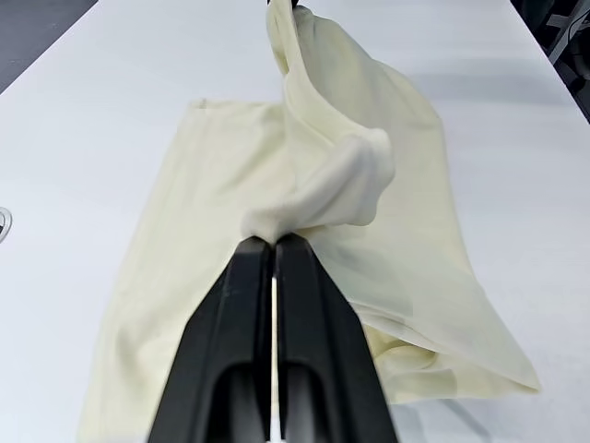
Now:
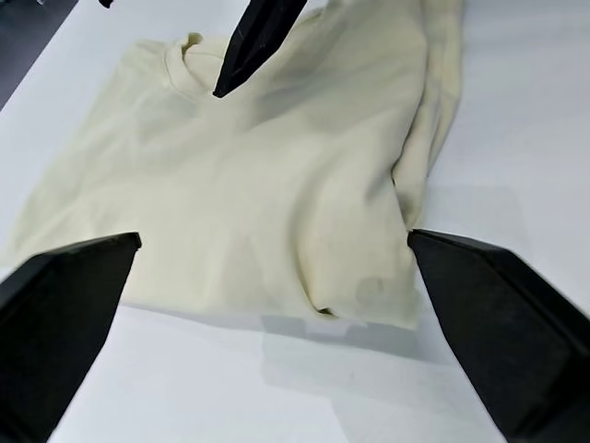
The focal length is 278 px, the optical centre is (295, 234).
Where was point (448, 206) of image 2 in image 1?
[435, 208]
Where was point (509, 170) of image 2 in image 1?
[463, 193]
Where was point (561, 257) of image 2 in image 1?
[489, 236]
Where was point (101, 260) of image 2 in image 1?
on the gripper
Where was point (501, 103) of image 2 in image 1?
[456, 160]
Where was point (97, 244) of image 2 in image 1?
on the gripper
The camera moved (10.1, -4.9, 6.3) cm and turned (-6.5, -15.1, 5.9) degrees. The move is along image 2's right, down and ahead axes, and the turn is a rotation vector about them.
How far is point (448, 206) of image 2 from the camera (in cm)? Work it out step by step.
In image 1: (435, 208)
Lens distortion: small
Without the rotation = (435, 208) rotated by (6.5, 15.1, -5.9) degrees = (542, 145)
Disparity in x = 542 - 448 = 94 px
Pixels from centre = 542 - 295 = 247 px
Depth = (focal length * move right - pixels from centre * move ahead) / disparity = (278 * 10.1 - 247 * 6.3) / 94 = (2807.8 - 1556.1) / 94 = 1251.7 / 94 = 13.3 cm
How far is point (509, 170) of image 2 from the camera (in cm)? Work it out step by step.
In image 1: (463, 193)
Lens distortion: small
Without the rotation = (463, 193) rotated by (6.5, 15.1, -5.9) degrees = (585, 119)
Disparity in x = 585 - 509 = 76 px
Pixels from centre = 585 - 295 = 290 px
Depth = (focal length * move right - pixels from centre * move ahead) / disparity = (278 * 10.1 - 290 * 6.3) / 76 = (2807.8 - 1827) / 76 = 980.8 / 76 = 12.9 cm
